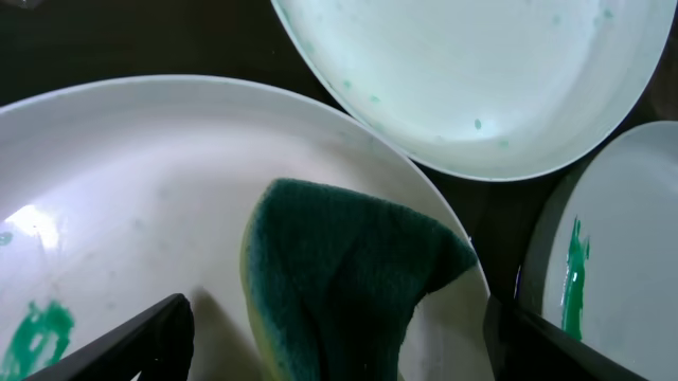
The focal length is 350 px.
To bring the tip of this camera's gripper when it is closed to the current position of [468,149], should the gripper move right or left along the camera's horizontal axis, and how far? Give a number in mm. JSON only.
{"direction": "right", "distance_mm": 53}

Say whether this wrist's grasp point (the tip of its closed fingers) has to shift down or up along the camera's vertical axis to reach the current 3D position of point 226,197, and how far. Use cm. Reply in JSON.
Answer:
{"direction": "up", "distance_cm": 3.2}

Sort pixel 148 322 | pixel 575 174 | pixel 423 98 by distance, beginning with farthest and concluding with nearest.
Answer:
pixel 575 174, pixel 423 98, pixel 148 322

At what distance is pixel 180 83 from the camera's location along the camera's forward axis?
89 mm

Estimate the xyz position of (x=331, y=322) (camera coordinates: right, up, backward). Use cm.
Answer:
(-0.2, -3.3, -8.5)

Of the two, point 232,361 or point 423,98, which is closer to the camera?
point 232,361

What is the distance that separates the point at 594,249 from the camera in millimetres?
166

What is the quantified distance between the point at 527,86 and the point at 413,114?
0.201 feet

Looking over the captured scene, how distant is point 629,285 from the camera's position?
174mm

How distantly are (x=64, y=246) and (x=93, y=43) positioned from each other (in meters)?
0.06

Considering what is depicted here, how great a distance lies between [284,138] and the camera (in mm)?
111

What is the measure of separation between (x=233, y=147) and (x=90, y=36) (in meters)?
0.05

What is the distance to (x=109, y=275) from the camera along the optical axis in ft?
0.32

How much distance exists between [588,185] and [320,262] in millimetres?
149

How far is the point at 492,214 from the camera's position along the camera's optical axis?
0.15m

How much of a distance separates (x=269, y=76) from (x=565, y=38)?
13.9 cm

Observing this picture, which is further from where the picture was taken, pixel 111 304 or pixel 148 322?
pixel 111 304

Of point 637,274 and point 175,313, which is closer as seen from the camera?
point 175,313

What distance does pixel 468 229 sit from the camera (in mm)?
143

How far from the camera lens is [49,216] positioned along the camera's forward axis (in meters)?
0.09

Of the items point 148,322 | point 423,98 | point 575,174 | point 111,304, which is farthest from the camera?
point 575,174

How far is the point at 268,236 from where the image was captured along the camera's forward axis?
0.08 m

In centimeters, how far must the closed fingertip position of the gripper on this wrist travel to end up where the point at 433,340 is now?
5.8

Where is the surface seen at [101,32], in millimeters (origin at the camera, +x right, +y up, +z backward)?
(-73, 49, -104)

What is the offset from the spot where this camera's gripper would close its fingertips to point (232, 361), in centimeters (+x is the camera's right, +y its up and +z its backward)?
(-3.3, -2.1, -1.4)

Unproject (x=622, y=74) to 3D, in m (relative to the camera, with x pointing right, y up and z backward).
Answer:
(0.125, 0.052, -0.151)

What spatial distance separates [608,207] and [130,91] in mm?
208
